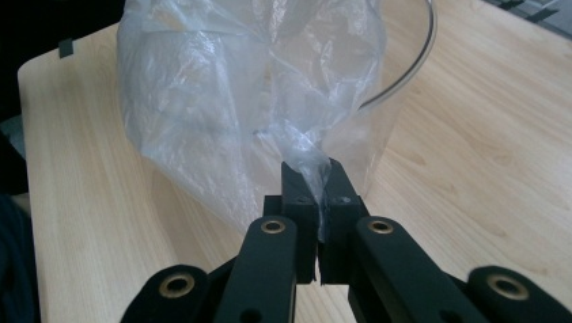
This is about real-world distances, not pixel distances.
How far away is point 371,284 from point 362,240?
10mm

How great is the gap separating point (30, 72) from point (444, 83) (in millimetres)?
562

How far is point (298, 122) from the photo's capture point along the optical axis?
4.75 inches

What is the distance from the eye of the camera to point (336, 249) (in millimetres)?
81

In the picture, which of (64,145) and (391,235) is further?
(64,145)

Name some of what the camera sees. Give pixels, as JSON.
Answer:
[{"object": "container", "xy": [398, 86]}, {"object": "bag", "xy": [222, 86]}]

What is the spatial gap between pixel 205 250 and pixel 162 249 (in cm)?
4.0

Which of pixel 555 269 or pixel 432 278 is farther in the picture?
pixel 555 269

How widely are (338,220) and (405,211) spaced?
0.642ft

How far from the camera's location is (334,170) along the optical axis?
103 millimetres

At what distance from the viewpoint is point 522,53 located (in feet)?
1.101

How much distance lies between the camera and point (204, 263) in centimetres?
24.8

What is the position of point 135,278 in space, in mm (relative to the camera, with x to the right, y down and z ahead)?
(-128, 100, 248)

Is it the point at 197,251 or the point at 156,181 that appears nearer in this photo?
the point at 197,251

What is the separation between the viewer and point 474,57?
1.118ft

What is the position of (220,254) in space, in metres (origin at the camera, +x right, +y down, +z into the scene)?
(-0.055, 0.079, 0.250)

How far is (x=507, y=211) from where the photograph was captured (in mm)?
243

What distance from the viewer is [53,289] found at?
0.252 metres
